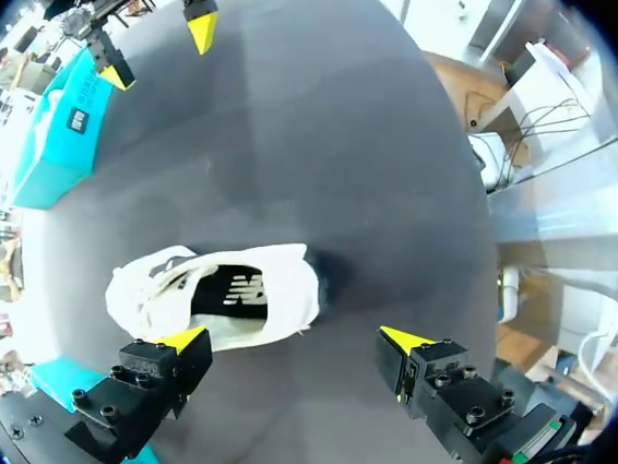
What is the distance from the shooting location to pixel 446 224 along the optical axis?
24.5 cm

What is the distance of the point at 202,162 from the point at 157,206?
91 mm

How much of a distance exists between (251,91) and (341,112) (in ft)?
0.43

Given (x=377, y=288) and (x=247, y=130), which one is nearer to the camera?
(x=377, y=288)

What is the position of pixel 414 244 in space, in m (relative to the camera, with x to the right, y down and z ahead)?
(0.121, 0.013, 0.246)

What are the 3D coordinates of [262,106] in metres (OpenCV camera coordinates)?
(-0.060, -0.171, 0.276)

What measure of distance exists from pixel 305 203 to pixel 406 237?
122mm

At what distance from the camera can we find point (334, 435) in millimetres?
225

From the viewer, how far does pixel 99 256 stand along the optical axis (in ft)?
0.90

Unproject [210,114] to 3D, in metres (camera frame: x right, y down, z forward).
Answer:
(-0.139, -0.173, 0.281)

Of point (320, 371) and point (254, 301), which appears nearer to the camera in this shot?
point (254, 301)

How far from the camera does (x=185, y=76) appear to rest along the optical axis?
29.6 cm

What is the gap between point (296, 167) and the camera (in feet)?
0.86

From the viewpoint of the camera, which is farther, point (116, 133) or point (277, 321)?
point (116, 133)

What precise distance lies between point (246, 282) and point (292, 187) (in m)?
0.12

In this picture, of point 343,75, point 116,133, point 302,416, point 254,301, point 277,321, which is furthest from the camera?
point 116,133

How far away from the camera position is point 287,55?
0.932 feet

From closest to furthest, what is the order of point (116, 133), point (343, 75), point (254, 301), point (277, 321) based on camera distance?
1. point (277, 321)
2. point (254, 301)
3. point (343, 75)
4. point (116, 133)

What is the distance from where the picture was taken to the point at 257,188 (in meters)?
0.26

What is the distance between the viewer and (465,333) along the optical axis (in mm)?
229

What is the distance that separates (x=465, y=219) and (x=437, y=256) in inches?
2.52

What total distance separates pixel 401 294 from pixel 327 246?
0.335 feet

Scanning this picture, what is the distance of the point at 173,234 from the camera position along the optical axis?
267mm
